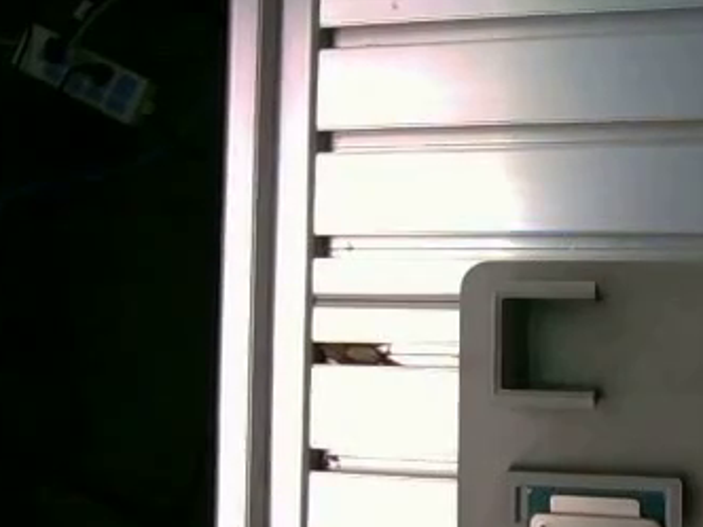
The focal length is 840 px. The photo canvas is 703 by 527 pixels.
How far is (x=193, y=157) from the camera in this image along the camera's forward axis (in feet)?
4.12

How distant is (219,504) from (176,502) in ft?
3.16

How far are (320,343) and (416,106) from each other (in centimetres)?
9.4

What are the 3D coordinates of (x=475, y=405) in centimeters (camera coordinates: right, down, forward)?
(4.3, 5.0, 28.9)

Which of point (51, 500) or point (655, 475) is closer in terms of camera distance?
point (655, 475)

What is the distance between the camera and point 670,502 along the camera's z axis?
256 millimetres

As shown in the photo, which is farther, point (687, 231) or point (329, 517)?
point (329, 517)

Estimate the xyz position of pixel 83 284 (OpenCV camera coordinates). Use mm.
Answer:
(-397, 33, 1298)

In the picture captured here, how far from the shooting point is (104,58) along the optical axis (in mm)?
1314

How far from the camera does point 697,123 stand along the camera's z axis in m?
0.28

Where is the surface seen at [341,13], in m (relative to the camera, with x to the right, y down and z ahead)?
(-0.003, -0.094, 0.321)

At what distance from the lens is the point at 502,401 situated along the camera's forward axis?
25.0cm

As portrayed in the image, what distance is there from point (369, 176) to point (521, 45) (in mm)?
73

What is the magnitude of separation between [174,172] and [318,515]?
101.0 centimetres

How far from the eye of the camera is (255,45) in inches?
12.80

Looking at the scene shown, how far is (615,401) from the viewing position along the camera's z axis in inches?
10.77

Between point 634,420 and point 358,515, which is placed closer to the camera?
point 634,420

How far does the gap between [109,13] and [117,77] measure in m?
0.10

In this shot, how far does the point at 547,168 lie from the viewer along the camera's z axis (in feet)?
0.96

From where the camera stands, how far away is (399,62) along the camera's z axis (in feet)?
1.03

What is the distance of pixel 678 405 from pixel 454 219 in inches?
3.99

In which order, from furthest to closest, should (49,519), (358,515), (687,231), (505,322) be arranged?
(49,519)
(358,515)
(687,231)
(505,322)

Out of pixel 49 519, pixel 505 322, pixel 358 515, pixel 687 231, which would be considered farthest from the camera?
pixel 49 519
